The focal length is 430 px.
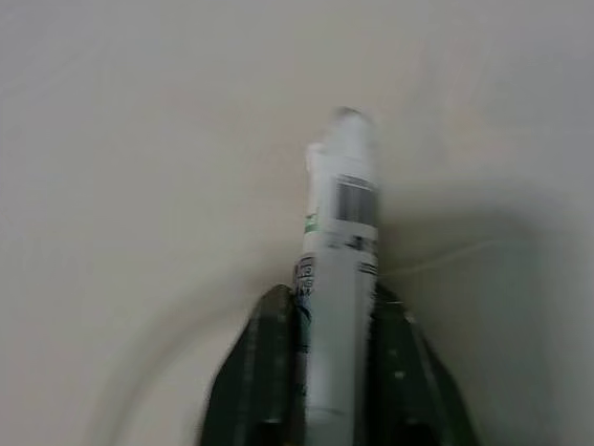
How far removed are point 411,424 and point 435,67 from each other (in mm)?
91

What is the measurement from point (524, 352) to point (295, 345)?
0.049 metres

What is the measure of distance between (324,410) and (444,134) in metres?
0.073

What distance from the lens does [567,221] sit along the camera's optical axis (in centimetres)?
9.5

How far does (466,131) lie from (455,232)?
0.087 ft

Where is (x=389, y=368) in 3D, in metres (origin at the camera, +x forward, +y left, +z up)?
(0.069, -0.015, -0.024)

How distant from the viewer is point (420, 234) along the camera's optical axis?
0.104 metres

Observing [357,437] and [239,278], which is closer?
[357,437]

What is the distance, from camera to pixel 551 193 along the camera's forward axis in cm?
9.7

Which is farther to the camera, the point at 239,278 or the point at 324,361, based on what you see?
the point at 239,278

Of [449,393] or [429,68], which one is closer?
[449,393]

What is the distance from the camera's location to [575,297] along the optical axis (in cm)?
9.0

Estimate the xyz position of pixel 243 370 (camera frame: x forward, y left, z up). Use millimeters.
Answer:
(69, 9, -24)

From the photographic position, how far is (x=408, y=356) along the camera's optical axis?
0.070 m

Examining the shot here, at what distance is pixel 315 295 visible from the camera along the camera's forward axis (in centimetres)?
8.1

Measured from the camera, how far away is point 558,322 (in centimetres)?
9.0

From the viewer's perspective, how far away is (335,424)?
0.073m

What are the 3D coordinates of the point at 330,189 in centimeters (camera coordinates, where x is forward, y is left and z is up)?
(9.0, -0.7, 0.7)

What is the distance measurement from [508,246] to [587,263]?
0.052 feet

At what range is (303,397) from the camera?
2.96 inches
